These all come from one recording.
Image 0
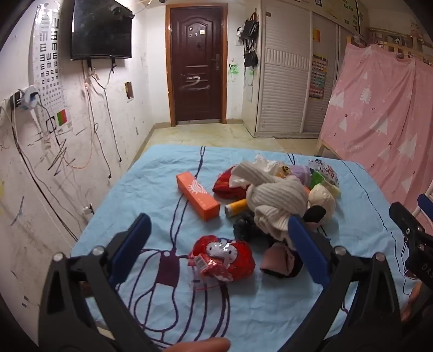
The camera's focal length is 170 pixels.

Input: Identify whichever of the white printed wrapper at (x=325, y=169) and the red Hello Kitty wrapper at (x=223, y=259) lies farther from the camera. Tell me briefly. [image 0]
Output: My answer is the white printed wrapper.
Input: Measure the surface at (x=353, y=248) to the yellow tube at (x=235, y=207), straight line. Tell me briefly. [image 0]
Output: Best guess: 19.2 centimeters.
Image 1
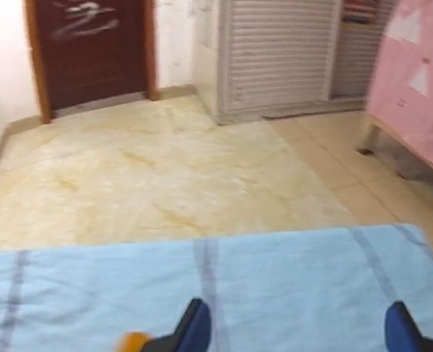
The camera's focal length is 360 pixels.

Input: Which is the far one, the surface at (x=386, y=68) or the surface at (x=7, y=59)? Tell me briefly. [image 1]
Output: Farther: the surface at (x=7, y=59)
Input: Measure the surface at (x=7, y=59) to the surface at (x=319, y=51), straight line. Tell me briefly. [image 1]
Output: Somewhere around 213.0 centimeters.
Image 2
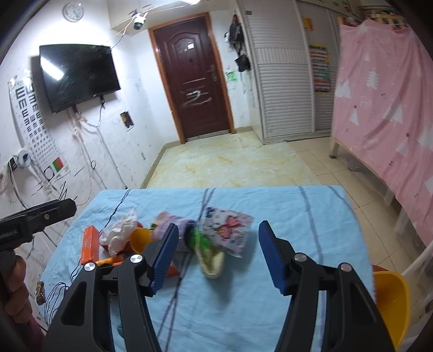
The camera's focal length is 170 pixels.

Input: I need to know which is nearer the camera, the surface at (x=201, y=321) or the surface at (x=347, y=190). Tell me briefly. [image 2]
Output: The surface at (x=201, y=321) is closest.
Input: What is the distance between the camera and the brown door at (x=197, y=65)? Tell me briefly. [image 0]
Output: It's about 212.9 centimeters away.
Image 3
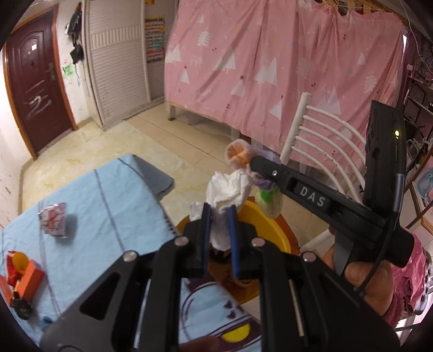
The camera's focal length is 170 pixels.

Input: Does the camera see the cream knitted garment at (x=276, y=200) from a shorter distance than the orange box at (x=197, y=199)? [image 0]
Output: yes
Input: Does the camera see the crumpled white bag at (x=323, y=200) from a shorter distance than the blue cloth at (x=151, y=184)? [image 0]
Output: yes
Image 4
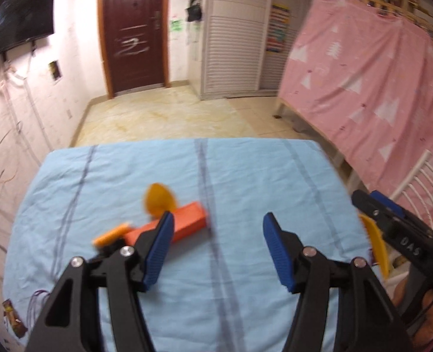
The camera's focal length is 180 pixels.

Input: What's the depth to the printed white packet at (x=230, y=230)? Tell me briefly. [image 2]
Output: Roughly 18.9 centimeters from the viewpoint.
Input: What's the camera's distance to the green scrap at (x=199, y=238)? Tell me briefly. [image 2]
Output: It's 18.6 centimeters away.
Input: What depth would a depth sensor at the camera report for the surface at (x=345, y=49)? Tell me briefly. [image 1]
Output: It's about 224.9 centimeters away.
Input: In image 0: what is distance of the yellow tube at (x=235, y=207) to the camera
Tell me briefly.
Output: Close to 22.4 centimeters.
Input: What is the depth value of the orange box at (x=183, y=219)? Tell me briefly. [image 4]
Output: That's 19.1 centimeters.
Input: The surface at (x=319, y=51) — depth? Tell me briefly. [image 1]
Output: Estimated at 217.8 centimeters.
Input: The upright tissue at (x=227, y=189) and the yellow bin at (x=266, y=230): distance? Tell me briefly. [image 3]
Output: I get 28.1 centimeters.
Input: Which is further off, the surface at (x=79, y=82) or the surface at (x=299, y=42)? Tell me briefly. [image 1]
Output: Probably the surface at (x=79, y=82).
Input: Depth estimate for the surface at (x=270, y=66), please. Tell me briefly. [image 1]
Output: 215.5 centimeters or so.
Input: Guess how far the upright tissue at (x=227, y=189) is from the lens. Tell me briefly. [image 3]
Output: 12.5 centimeters.
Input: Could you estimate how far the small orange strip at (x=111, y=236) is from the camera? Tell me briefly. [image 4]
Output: Looks like 17.3 centimeters.
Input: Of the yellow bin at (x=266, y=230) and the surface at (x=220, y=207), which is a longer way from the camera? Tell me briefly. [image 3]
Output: The yellow bin at (x=266, y=230), I'd say.
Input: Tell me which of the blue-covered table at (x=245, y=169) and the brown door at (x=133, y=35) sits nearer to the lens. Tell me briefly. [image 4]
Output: The blue-covered table sits closer.
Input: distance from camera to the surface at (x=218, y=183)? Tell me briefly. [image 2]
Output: I'd estimate 160.4 centimeters.
